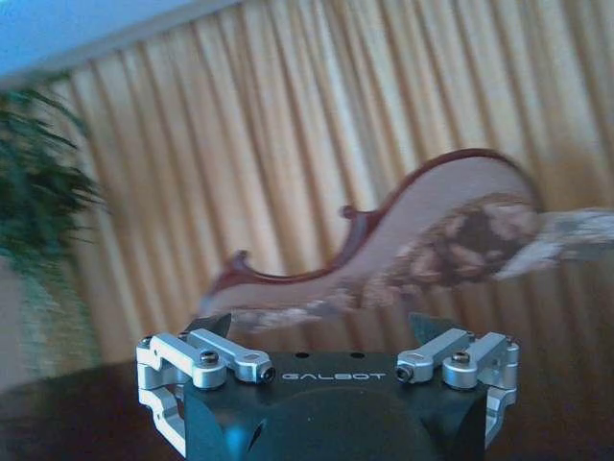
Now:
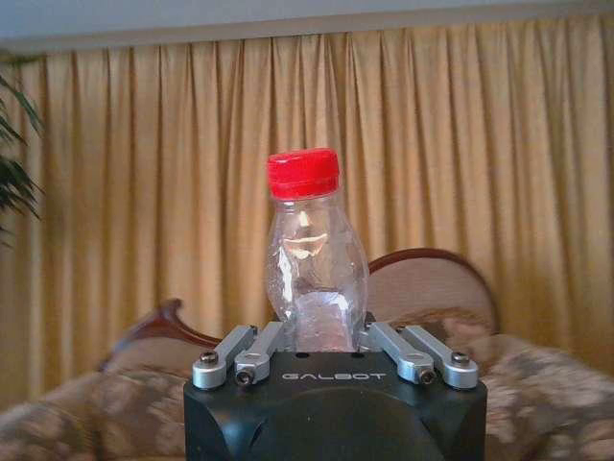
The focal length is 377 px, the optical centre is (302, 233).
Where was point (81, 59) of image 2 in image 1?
[100, 64]
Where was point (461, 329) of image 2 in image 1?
[503, 211]
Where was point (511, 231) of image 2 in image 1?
[540, 120]
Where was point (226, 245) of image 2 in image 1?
[272, 199]
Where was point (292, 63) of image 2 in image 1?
[290, 13]
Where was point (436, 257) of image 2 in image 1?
[467, 157]
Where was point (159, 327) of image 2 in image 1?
[234, 277]
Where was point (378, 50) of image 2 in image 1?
out of view
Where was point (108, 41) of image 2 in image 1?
[116, 41]
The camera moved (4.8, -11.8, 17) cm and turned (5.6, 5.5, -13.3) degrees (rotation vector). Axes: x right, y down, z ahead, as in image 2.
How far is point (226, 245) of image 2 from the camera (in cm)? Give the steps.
Same point in image 1: (272, 199)
Lens distortion: small
Without the rotation = (272, 199) rotated by (-5.6, -5.5, 13.3) degrees = (240, 225)
Parallax in y = 225 - 245 = -20 px
Pixels from centre = 225 - 233 = -8 px
Depth = (focal length · move down - pixels from centre · move ahead) / parallax = (377 · (-11.8) - (-8) · 17) / (-20) = (-4448.6 - (-136)) / (-20) = -4312.6 / (-20) = 215.6 cm
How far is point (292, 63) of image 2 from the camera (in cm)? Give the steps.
Same point in image 1: (290, 13)
Lens distortion: small
Without the rotation = (290, 13) rotated by (-5.6, -5.5, 13.3) degrees = (300, 58)
Parallax in x = 300 - 292 = 8 px, too small to triangulate
Estimated depth ≈ 220.5 cm
